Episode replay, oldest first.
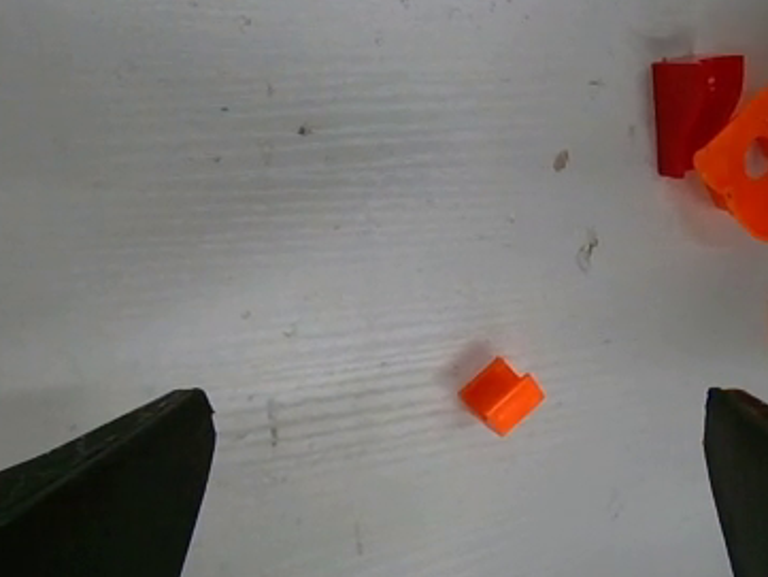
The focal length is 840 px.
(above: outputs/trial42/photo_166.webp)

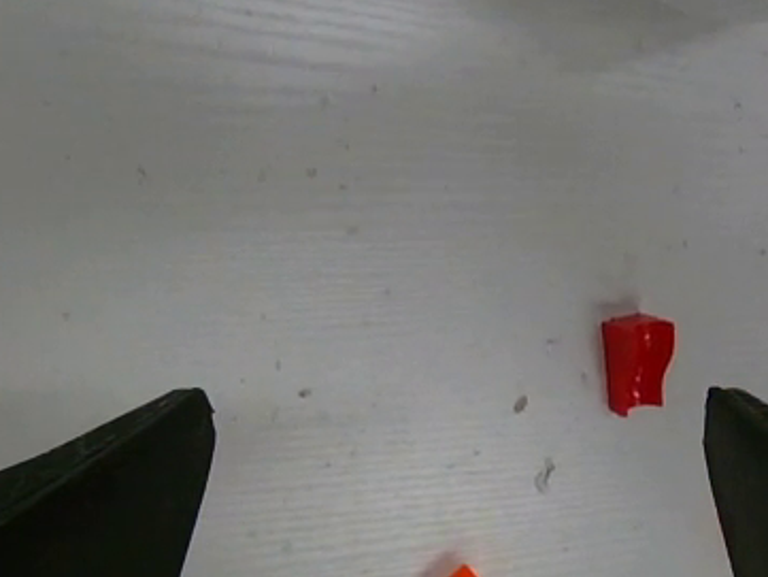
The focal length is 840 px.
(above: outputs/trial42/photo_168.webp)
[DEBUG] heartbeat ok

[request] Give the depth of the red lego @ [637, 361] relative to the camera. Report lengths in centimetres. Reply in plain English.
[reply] I'd say 27.0 centimeters.
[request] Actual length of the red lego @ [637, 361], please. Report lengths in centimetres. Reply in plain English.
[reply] I'd say 3.1 centimeters.
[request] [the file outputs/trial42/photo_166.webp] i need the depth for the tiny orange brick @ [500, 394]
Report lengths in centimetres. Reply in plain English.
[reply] Around 21.7 centimeters.
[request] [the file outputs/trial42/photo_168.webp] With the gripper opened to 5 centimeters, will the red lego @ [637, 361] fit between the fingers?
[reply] Yes.
